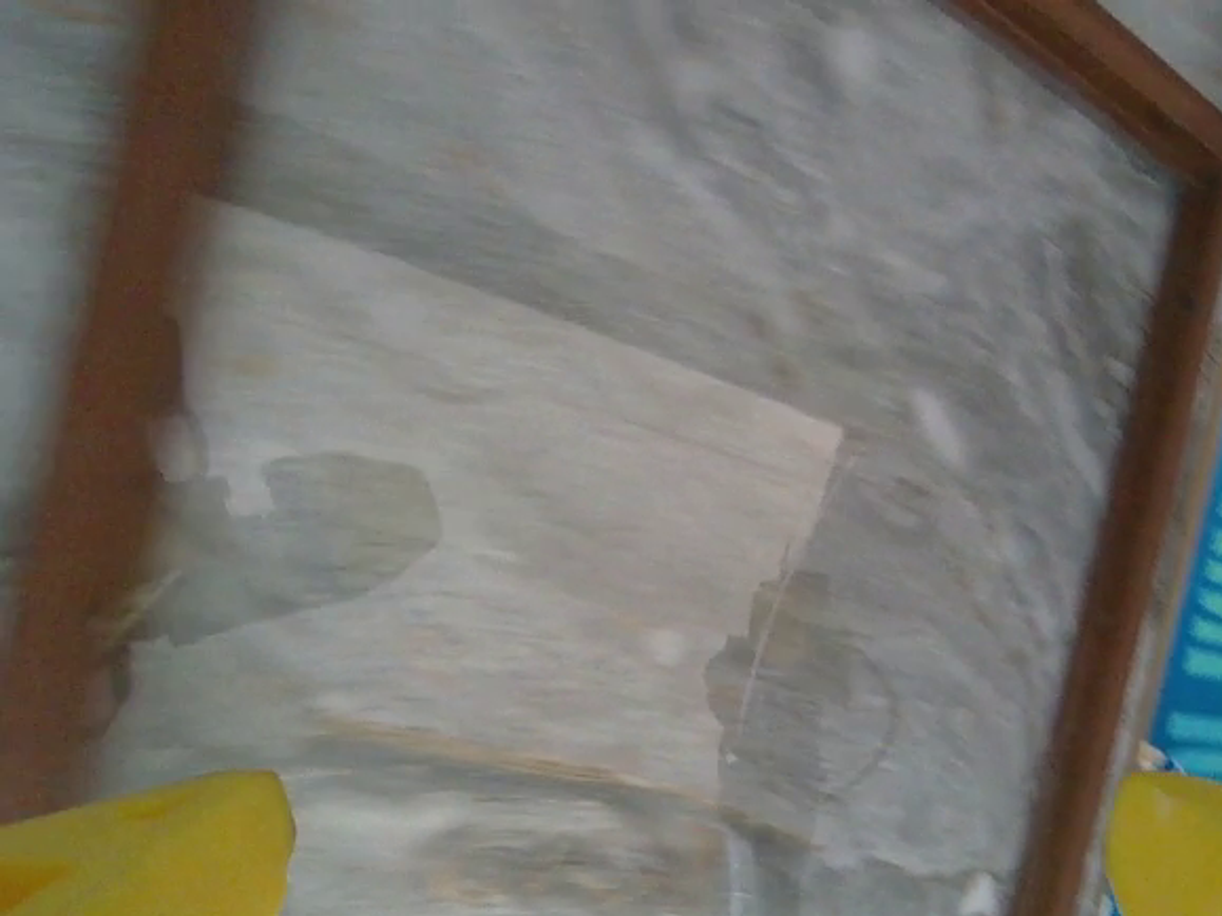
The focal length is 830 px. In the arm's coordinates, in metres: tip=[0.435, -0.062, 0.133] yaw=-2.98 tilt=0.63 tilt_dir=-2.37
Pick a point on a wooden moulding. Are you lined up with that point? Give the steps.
Wooden moulding: pixel (1151, 528)
Going straight down, the gripper lands at: (443, 619)
Error right in the picture ≈ 0.267 m
Error up in the picture ≈ 0.004 m
Picture right, in the arm's axes = (cos(yaw), sin(yaw)) = (cos(-2.98), sin(-2.98)) = (-0.987, -0.161)
Picture up, in the arm's axes = (-sin(yaw), cos(yaw)) = (0.161, -0.987)
Move = error right × picture right + error up × picture up = 0.267 × (-0.987, -0.161) + 0.004 × (0.161, -0.987) = (-0.263, -0.047) m
Target = tip + move = (0.435, -0.062) + (-0.263, -0.047) = (0.172, -0.109) m
Distance to move = √((-0.263)² + (-0.047)²) = 0.267 m
Lined up (within 0.02 m)? 0.267 ≥ 0.02, so no
